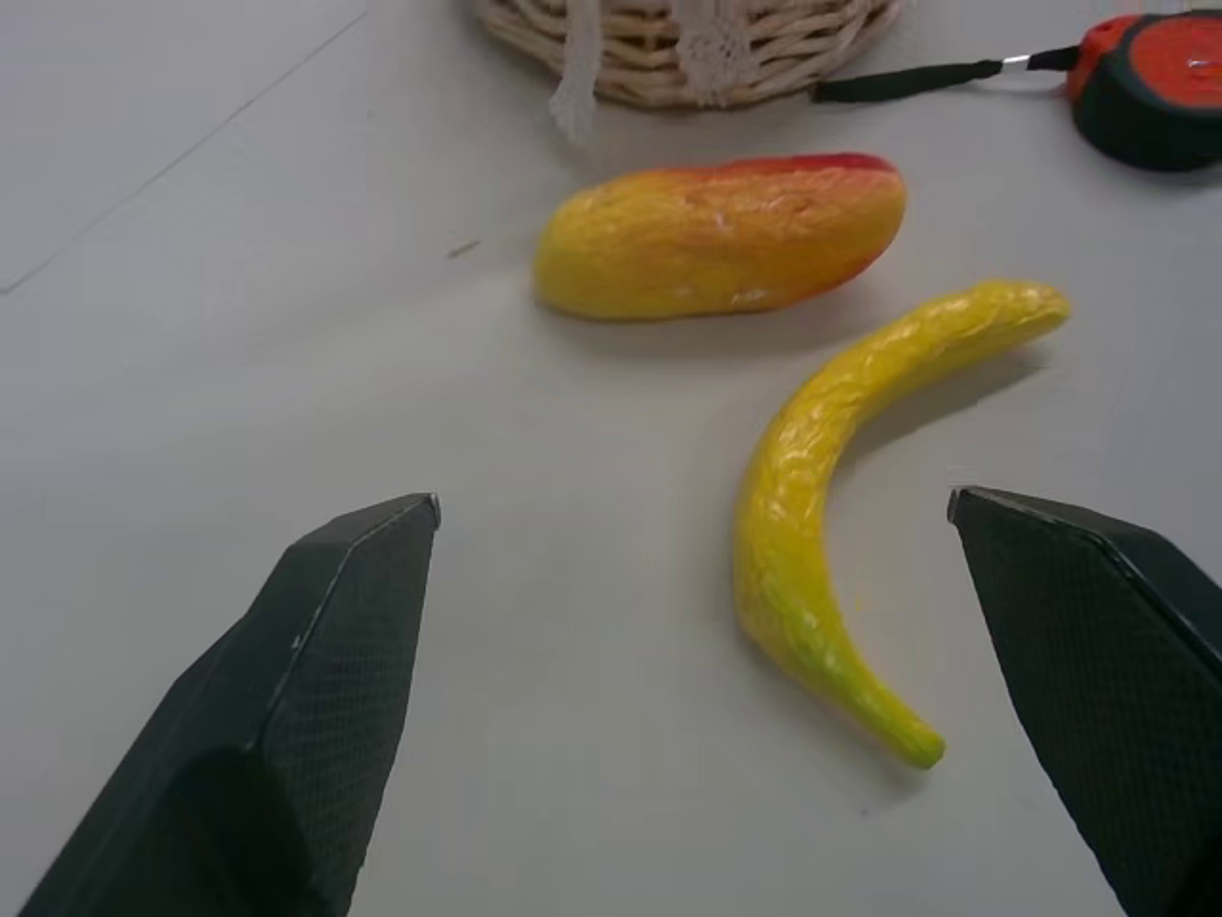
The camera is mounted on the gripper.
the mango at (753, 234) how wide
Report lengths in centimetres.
4.1 centimetres

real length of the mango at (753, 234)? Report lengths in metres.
0.104 metres

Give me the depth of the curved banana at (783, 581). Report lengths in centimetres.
17.7 centimetres

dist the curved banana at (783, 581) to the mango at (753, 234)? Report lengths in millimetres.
96 millimetres

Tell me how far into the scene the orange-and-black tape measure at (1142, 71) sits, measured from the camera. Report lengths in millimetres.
263 millimetres

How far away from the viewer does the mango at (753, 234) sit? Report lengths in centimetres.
20.7 centimetres

